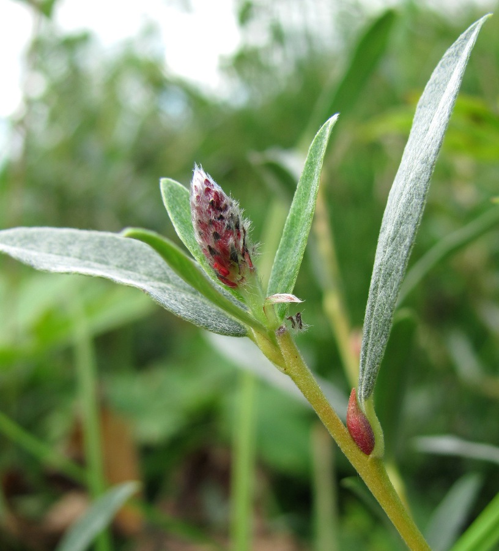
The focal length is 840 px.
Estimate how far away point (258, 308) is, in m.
0.065
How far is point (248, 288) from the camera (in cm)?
6.6
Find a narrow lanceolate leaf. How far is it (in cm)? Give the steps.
Position in the image: (410, 202)
Edges: (361, 401), (480, 19)
Apparent size = √((480 - 361)² + (401 - 19)²) = 400 px
True size ≈ 3.0 cm
Distance from the camera = focal length · true size / apparent size = 840 · 3.0 / 400 = 6.3 cm
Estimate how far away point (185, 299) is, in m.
0.068
